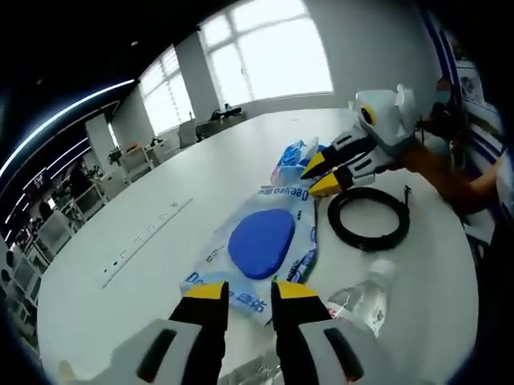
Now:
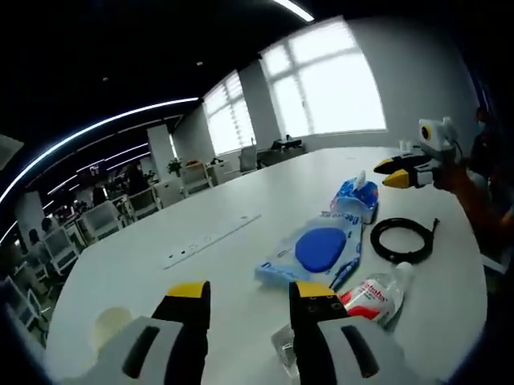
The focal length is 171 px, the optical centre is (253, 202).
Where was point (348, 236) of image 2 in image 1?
[298, 217]
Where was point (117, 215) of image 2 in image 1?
[68, 223]
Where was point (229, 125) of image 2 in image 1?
[166, 102]
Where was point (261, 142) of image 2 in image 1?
[200, 115]
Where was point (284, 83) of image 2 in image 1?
[223, 52]
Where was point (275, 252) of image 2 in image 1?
[205, 253]
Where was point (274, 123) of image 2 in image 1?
[212, 94]
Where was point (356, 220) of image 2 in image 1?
[307, 195]
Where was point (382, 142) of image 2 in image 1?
[329, 104]
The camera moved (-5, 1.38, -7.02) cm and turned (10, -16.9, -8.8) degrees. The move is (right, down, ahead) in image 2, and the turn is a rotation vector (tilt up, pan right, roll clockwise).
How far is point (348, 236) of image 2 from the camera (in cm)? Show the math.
Same point in image 1: (298, 217)
Lens distortion: too large to triangulate
Depth ~ 26.8 cm
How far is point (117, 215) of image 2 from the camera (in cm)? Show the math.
Same point in image 1: (68, 223)
Lens distortion: too large to triangulate
Depth ~ 185.2 cm
